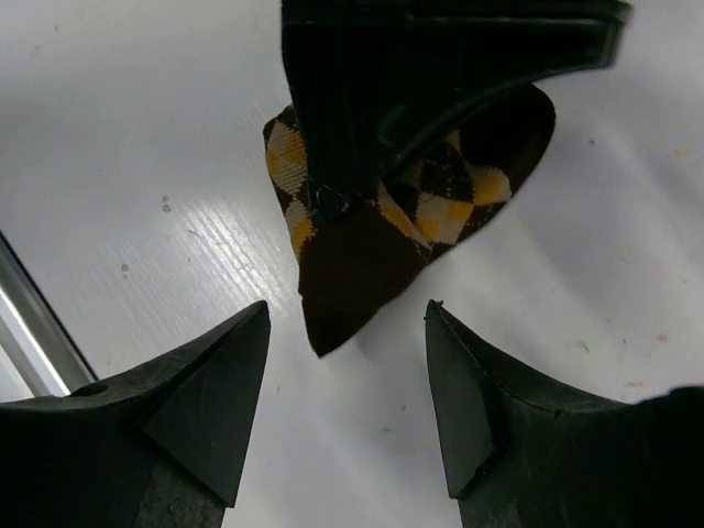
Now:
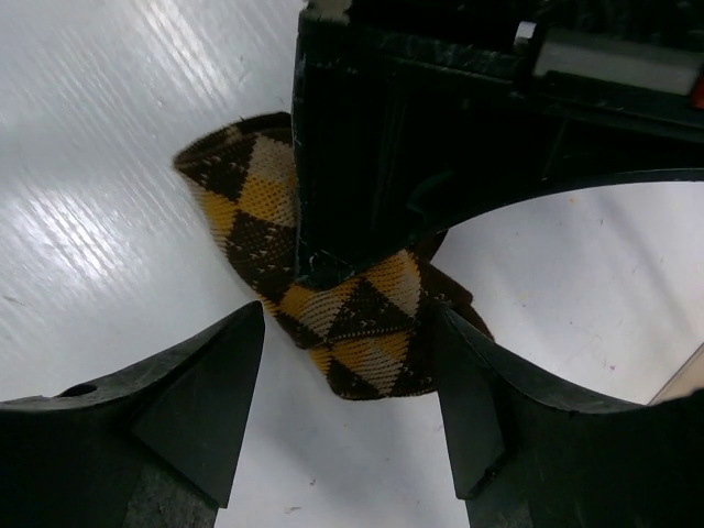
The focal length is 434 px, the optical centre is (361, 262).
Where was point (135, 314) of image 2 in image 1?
[269, 247]
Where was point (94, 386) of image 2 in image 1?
on the gripper
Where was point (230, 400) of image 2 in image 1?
on the gripper
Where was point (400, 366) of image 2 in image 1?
moved
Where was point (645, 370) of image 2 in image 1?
out of view
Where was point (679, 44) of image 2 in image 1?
out of view
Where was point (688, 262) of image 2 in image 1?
out of view
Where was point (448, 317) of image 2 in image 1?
on the gripper
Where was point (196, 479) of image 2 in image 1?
on the gripper
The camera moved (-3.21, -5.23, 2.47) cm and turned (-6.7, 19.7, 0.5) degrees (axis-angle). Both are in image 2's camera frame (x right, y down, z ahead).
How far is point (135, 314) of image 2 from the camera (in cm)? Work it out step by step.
In image 1: (269, 247)
Lens distortion: small
With the camera's turn undone = (269, 247) rotated by (6.7, -19.7, -0.5) degrees = (90, 191)
Disparity in y = 191 - 314 = -123 px
Pixels from centre = 191 - 262 = -71 px
Depth = (focal length * move down - pixels from centre * move ahead) / disparity = (434 * (-5.23) - (-71) * 2.47) / (-123) = (-2269.82 - (-175.37)) / (-123) = -2094.45 / (-123) = 17.0 cm
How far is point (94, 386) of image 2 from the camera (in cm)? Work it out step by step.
In image 1: it moves with the camera, so can't triangulate
Depth by eye ≈ 8.0 cm
